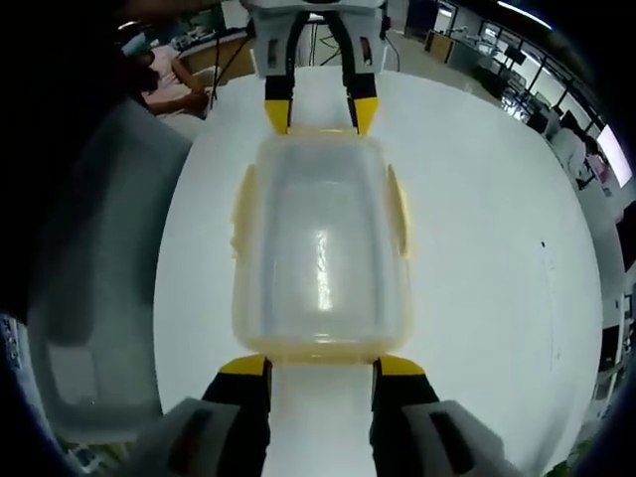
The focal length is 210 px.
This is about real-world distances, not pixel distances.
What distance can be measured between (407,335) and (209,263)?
212 millimetres

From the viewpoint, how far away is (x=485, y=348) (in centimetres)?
16.4

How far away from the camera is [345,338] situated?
0.485ft

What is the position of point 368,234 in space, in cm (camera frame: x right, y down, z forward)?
(4.3, -1.9, 18.0)

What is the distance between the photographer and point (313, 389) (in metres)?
0.161

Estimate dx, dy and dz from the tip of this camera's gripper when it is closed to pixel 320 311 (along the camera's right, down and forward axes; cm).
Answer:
(-1.0, -1.2, 2.9)

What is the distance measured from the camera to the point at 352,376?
0.538 feet

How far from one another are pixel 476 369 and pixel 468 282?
10.1cm

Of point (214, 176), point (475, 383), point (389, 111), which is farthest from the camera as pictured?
point (389, 111)

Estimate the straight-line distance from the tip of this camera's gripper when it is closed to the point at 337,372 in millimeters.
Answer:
62

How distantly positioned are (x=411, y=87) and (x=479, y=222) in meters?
0.363

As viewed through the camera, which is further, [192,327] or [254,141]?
[254,141]

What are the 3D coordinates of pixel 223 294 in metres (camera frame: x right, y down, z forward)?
(-0.095, 0.039, 0.189)

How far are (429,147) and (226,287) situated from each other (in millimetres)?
332

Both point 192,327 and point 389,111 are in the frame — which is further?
point 389,111

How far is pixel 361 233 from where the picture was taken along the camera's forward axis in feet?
0.594

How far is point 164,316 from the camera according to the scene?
181 millimetres

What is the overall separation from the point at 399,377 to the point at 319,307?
8.9cm

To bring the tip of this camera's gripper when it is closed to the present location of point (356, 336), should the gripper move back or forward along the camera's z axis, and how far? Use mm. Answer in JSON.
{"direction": "forward", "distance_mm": 21}

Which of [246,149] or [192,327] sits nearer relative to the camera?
[192,327]

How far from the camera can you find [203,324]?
179 millimetres

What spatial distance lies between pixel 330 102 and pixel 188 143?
25.4cm

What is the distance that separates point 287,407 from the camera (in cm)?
15.4

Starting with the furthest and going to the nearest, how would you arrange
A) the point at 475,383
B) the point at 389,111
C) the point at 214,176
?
1. the point at 389,111
2. the point at 214,176
3. the point at 475,383

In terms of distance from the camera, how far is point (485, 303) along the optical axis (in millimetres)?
181

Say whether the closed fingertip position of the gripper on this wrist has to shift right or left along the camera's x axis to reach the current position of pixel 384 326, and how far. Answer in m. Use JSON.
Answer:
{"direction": "right", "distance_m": 0.041}

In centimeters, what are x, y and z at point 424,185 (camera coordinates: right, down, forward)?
(13.3, -8.8, 23.0)
